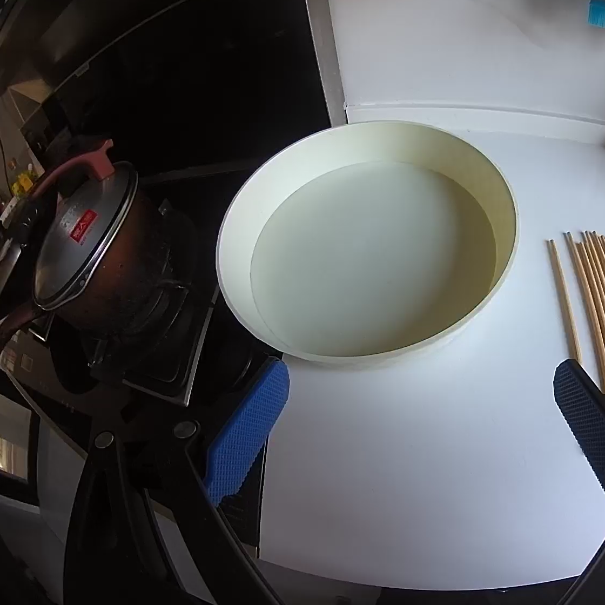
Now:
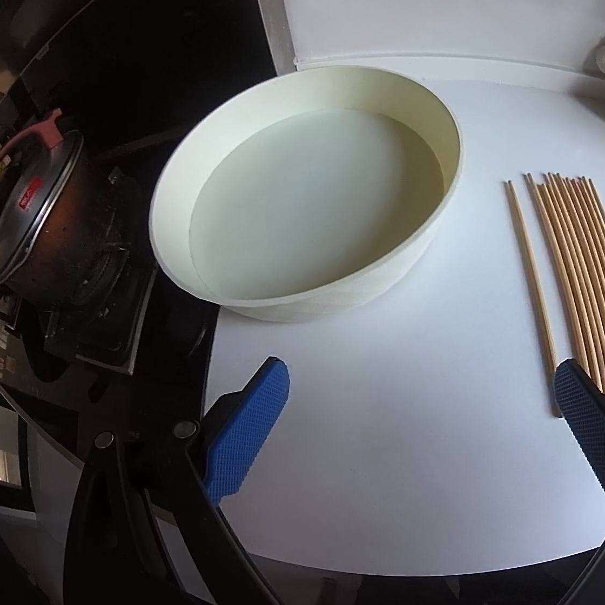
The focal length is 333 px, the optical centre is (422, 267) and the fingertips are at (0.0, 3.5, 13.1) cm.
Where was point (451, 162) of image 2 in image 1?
[506, 229]
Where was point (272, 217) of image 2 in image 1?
[335, 270]
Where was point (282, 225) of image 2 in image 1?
[346, 279]
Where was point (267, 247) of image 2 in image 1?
[332, 300]
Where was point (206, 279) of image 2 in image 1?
[271, 325]
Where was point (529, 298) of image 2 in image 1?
[568, 353]
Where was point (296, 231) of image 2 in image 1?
[360, 286]
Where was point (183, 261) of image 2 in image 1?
[249, 306]
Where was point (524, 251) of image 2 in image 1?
[564, 309]
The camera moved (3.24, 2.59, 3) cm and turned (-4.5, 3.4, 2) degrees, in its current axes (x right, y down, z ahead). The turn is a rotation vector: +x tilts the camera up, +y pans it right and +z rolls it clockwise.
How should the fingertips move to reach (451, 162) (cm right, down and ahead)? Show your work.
Match in image 1: (506, 229)
Lens distortion: small
Without the rotation = (506, 229) rotated by (4.5, -3.4, -2) degrees = (484, 200)
Shift in y = 200 - 162 = 38 px
Pixels from centre = 200 - 267 = -67 px
Depth = (focal length * move down - pixels from centre * move ahead) / shift = (333 * 2.59 - (-67) * 3) / 38 = (862.47 - (-201)) / 38 = 1063.47 / 38 = 28.0 cm
Right of the camera: about 2.6 cm
Down from the camera: about -9.1 cm
From the fingertips = (right, down, depth) - fingertips = (2.6, -9.1, 28.0) - (0.0, 3.5, 13.1) = (2.6, -12.6, 14.9) cm
Between the fingers? no
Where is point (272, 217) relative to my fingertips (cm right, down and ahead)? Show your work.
Match in image 1: (335, 270)
Lens distortion: too large to triangulate
Estimated depth: about 27.2 cm
Right of the camera: about -13.3 cm
Down from the camera: about -4.5 cm
From the fingertips = (right, down, depth) - fingertips = (-13.3, -4.5, 27.2) - (0.0, 3.5, 13.1) = (-13.3, -8.0, 14.1) cm
Between the fingers? no
